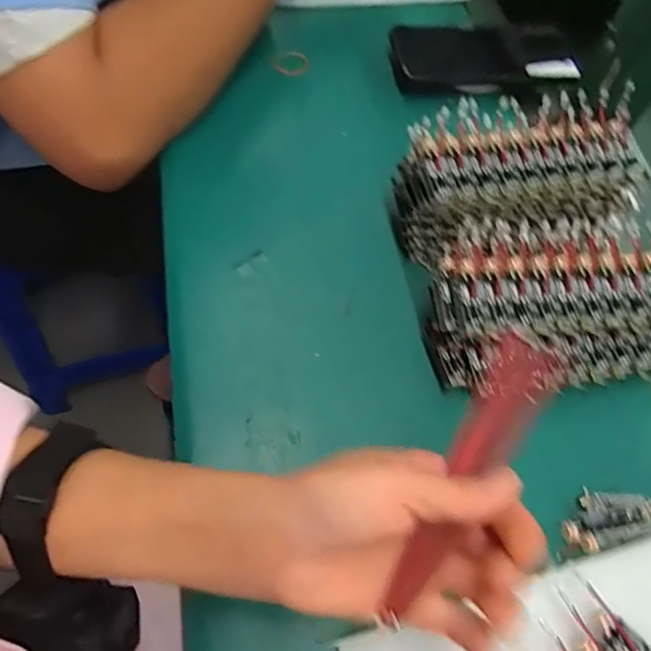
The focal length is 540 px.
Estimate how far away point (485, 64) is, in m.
0.472
